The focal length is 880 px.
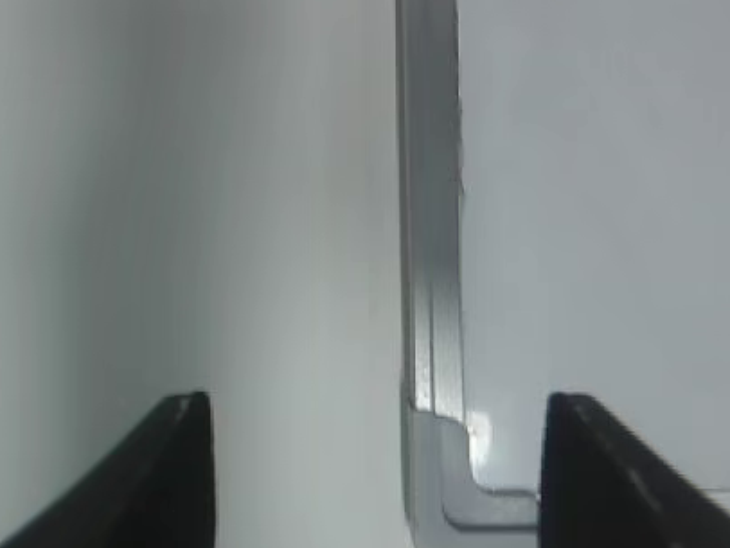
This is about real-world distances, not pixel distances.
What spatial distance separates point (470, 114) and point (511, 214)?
0.037 metres

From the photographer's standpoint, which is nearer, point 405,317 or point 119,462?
point 119,462

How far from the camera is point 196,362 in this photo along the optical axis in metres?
0.294

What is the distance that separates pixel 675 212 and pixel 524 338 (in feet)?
0.217

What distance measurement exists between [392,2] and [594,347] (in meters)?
0.135

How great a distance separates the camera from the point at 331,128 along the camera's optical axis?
29.7 centimetres

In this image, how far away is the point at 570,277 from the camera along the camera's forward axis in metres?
0.297

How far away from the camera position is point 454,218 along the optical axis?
0.970 ft

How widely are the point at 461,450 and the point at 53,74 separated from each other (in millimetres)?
185

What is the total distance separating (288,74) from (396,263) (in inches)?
2.91

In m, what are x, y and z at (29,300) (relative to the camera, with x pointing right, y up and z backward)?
(-0.111, -0.009, -0.293)

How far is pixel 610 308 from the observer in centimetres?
29.8

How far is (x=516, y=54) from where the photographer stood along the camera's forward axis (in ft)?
0.978

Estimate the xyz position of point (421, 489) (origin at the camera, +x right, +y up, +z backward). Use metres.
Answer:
(0.018, -0.069, -0.291)

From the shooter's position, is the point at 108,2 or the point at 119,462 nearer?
the point at 119,462

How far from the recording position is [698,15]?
0.300 m

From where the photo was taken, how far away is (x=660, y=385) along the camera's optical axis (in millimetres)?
298

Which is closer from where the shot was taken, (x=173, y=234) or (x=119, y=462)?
(x=119, y=462)

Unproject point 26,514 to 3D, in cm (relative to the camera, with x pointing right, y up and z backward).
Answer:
(-11.0, -7.8, -29.2)

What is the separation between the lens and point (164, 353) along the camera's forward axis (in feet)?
0.965

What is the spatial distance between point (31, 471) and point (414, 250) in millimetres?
145
